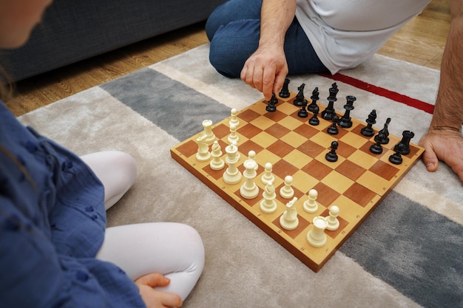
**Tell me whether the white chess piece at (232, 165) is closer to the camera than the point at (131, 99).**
yes

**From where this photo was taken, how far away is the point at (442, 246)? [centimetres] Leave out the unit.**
86.5

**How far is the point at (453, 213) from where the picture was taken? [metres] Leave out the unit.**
0.928

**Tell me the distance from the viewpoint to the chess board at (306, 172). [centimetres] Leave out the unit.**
97.0

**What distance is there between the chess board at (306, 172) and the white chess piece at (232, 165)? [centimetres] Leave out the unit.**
16.6

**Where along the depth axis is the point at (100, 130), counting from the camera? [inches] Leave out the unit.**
46.7

